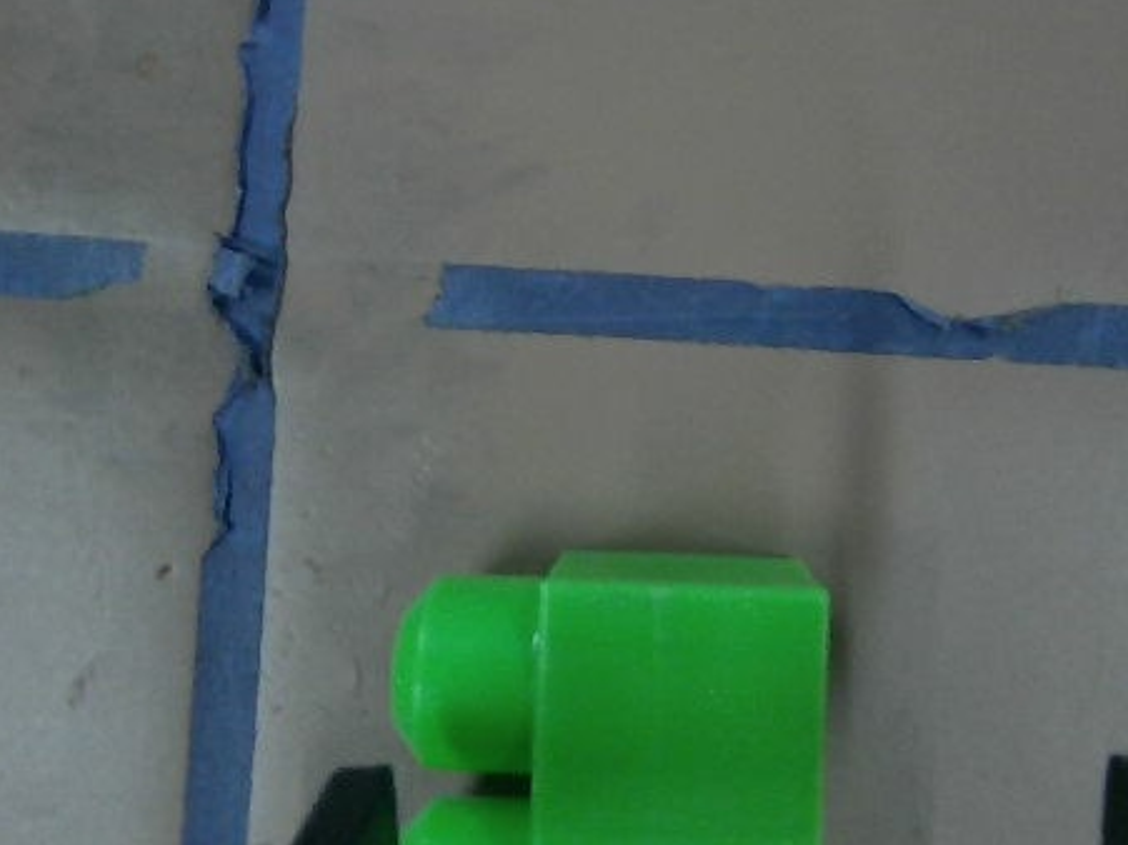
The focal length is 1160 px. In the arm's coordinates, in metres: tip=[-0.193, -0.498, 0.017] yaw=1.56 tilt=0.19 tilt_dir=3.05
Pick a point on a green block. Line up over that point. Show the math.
Green block: at (649, 683)
Going straight down, the gripper lands at: (743, 788)
Error right in the picture ≈ -0.013 m
Error up in the picture ≈ 0.017 m
Picture right, in the arm's axes = (cos(yaw), sin(yaw)) = (cos(1.56), sin(1.56)) = (0.011, 1.000)
Picture up, in the arm's axes = (-sin(yaw), cos(yaw)) = (-1.000, 0.011)
Move = error right × picture right + error up × picture up = -0.013 × (0.011, 1.000) + 0.017 × (-1.000, 0.011) = (-0.017, -0.013) m
New position = tip + move = (-0.193, -0.498) + (-0.017, -0.013) = (-0.210, -0.511) m
Length of the move = √((-0.017)² + (-0.013)²) = 0.021 m
Lined up before moving (within 0.02 m)? 0.021 ≥ 0.02, so no
